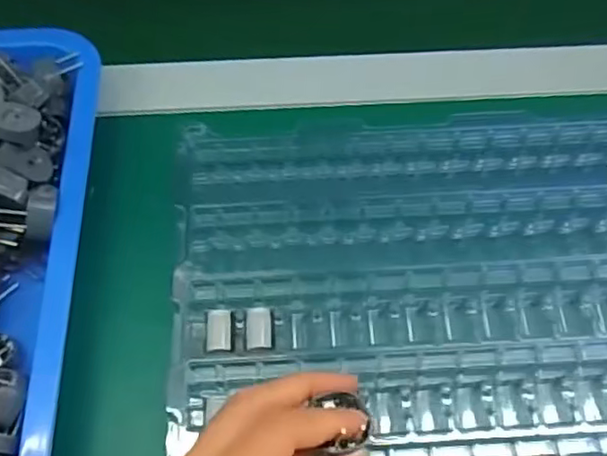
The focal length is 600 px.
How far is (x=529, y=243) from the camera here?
33.1 centimetres

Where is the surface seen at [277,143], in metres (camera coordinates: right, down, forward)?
(-0.015, -0.050, 0.356)

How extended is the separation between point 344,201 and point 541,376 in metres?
0.137

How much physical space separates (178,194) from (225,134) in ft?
0.154

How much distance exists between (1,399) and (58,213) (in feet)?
0.315

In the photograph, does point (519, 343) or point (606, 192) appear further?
point (606, 192)

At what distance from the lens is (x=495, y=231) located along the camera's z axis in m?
0.334

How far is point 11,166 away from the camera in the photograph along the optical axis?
0.315 m

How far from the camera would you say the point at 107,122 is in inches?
13.97

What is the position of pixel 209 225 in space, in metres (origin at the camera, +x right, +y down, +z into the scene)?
(-0.052, -0.001, 0.330)

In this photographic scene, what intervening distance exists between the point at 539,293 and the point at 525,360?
38mm

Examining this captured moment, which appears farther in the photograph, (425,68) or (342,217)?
(425,68)

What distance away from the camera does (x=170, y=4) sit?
1.520m

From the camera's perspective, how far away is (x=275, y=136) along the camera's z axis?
1.167 feet

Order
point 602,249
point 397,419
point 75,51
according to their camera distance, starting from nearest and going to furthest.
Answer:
point 397,419 < point 602,249 < point 75,51

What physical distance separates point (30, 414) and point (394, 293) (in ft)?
0.604

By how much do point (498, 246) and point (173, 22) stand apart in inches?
55.09

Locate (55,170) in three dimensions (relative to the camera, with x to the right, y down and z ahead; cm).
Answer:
(-13.8, -3.2, 33.5)

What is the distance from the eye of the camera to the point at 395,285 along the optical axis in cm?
31.7

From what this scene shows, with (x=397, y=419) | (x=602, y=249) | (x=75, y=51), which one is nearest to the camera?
(x=397, y=419)

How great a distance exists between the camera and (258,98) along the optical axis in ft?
1.308

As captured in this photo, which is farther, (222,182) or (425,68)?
(425,68)

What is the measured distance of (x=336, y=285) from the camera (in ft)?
1.046
